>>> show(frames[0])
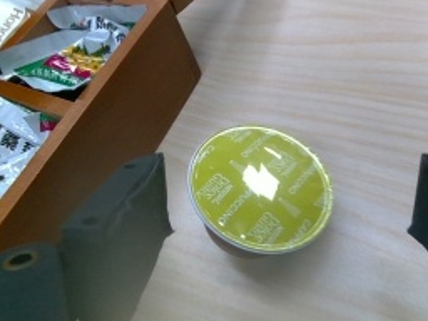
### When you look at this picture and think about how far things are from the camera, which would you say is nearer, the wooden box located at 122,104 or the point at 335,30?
the wooden box located at 122,104

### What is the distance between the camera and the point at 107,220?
~7.1 cm

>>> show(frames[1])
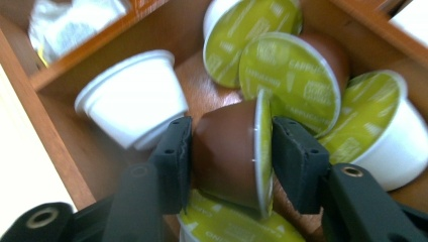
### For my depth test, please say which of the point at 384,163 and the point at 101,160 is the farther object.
the point at 101,160

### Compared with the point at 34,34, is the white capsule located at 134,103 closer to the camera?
yes

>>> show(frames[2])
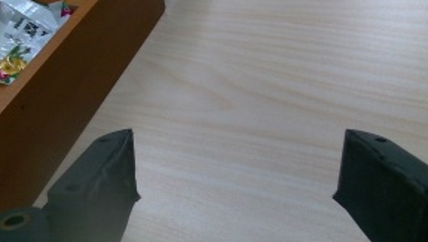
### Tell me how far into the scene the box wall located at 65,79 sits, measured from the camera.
~16.5 cm

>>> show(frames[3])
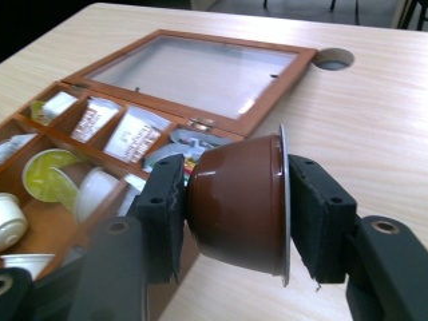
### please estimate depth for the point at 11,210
~25.3 cm

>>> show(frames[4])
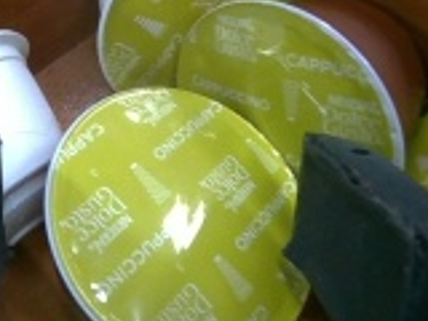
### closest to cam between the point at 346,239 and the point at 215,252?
the point at 346,239

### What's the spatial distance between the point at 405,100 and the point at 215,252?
~4.4 cm

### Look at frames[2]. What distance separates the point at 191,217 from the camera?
~15.5 cm

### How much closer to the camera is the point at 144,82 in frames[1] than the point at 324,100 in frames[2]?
9.5 cm

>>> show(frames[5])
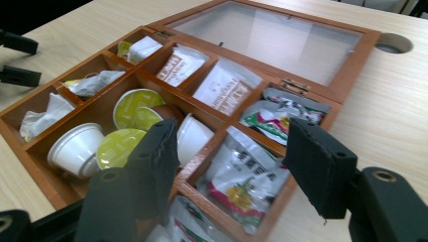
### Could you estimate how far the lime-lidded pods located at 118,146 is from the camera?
~18.7 cm

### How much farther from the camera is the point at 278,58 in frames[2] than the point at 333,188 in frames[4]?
12.5 cm

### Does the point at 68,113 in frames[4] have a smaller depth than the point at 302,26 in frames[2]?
yes

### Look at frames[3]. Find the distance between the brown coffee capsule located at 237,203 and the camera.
~8.6 cm

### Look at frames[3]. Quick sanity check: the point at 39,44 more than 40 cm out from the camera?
yes

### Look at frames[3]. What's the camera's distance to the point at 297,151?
~28.2 cm

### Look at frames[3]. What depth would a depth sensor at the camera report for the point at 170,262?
~7.7 cm

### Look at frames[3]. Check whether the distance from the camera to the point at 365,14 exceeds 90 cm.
yes

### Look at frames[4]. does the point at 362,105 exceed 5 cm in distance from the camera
yes

